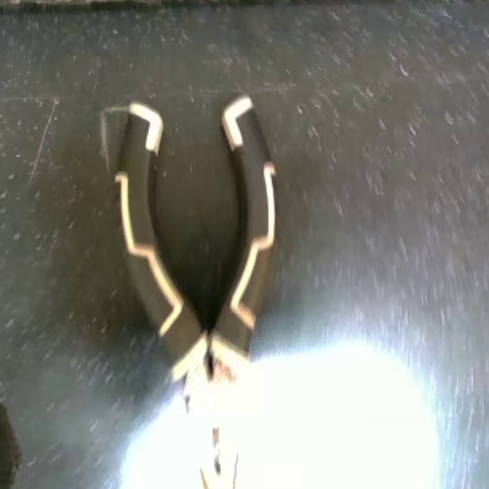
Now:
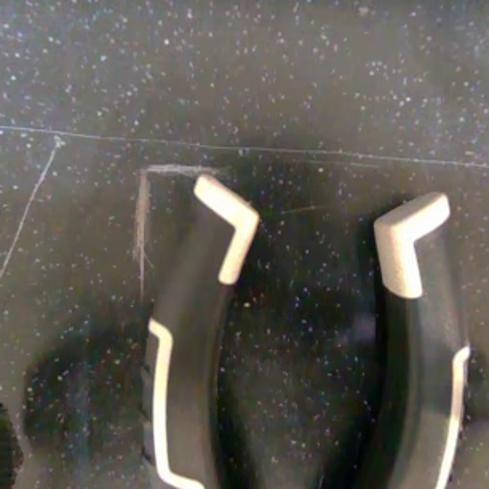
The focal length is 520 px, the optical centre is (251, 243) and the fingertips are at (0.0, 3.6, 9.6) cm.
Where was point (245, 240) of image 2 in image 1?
[157, 128]
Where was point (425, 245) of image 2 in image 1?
[240, 119]
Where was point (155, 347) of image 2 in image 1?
[119, 185]
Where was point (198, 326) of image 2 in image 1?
[139, 171]
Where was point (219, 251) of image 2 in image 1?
[145, 133]
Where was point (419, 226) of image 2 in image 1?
[236, 110]
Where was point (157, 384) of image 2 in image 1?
[122, 203]
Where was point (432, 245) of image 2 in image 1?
[244, 120]
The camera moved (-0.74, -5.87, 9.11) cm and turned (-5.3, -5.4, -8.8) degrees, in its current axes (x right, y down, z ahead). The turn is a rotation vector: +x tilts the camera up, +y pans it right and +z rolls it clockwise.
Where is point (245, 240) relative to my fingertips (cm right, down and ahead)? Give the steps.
Same point in image 1: (157, 128)
Lens distortion: small
Without the rotation = (157, 128) rotated by (5.3, 5.4, 8.8) degrees = (228, 68)
Shift in y = 68 - 240 = -172 px
Pixels from centre = 68 - 243 = -175 px
Depth = (focal length · move down - pixels from centre · move ahead) / shift = (520 · (-5.87) - (-175) · 9.11) / (-172) = (-3052.4 - (-1594.25)) / (-172) = -1458.15 / (-172) = 8.5 cm
Right of the camera = (x - centre x) · depth / focal length = (245 - 251) · 8.5 / 520 = -0.1 cm
Down from the camera = (y - centre y) · depth / focal length = (240 - 243) · 8.5 / 520 = 0.0 cm
Offset = (right, down, depth) - fingertips = (-0.1, 0.0, 8.5) - (0.0, 3.6, 9.6) = (-0.1, -3.6, -1.1) cm
Between the fingers? no
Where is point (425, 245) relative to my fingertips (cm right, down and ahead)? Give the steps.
Same point in image 1: (240, 119)
Lens distortion: small
Without the rotation = (240, 119) rotated by (5.3, 5.4, 8.8) degrees = (313, 70)
Shift in y = 70 - 245 = -175 px
Pixels from centre = 70 - 243 = -173 px
Depth = (focal length · move down - pixels from centre · move ahead) / shift = (520 · (-5.87) - (-173) · 9.11) / (-175) = (-3052.4 - (-1576.03)) / (-175) = -1476.37 / (-175) = 8.4 cm
Right of the camera = (x - centre x) · depth / focal length = (425 - 251) · 8.4 / 520 = 2.8 cm
Down from the camera = (y - centre y) · depth / focal length = (245 - 243) · 8.4 / 520 = 0.0 cm
Offset = (right, down, depth) - fingertips = (2.8, 0.0, 8.4) - (0.0, 3.6, 9.6) = (2.8, -3.6, -1.2) cm
Between the fingers? no
